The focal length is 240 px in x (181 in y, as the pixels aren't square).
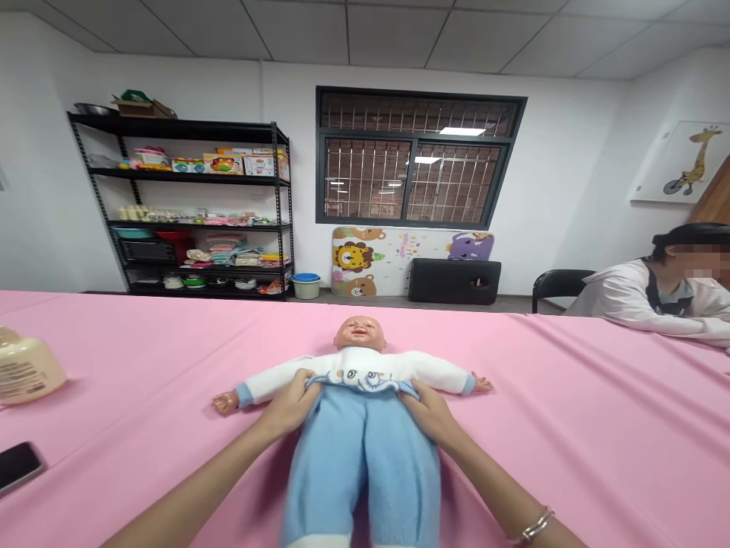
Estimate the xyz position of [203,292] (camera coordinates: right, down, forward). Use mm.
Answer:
(-1683, 256, 2476)

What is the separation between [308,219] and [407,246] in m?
1.023

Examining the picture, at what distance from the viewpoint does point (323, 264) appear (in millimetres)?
2365

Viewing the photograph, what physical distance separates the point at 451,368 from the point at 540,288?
1148 millimetres

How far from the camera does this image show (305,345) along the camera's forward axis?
23.03 inches

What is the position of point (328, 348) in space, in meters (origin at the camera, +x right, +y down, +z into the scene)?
(-0.087, 0.234, 0.572)

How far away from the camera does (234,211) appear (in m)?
2.269

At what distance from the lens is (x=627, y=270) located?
1017 millimetres

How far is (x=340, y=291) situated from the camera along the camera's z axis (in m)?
2.424

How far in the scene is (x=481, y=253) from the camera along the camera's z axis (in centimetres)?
259.2

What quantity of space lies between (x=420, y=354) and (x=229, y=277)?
2.364 m

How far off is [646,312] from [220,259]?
2.795 m

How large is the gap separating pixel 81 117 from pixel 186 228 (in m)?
1.101

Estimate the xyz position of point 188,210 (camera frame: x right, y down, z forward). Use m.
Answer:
(-1.651, -0.790, 2.212)

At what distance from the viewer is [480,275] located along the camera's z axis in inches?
101.31

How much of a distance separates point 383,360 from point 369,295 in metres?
2.035

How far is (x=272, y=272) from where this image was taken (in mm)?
2278

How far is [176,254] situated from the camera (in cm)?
230.9
